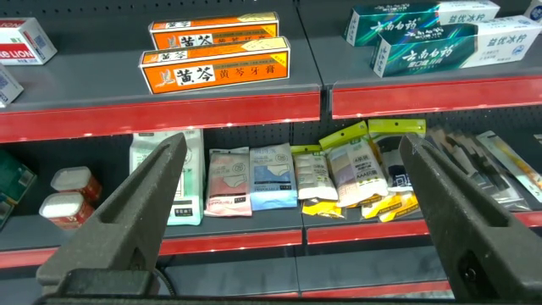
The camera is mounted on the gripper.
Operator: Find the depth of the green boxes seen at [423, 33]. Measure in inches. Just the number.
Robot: 14
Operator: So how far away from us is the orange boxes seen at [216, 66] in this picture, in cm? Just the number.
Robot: 35
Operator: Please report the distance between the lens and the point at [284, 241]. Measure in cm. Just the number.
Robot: 69
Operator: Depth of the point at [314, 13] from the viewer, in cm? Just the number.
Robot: 54
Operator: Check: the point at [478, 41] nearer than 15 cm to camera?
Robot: no
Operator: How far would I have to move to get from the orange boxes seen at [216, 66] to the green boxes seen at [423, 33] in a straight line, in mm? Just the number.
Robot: 272
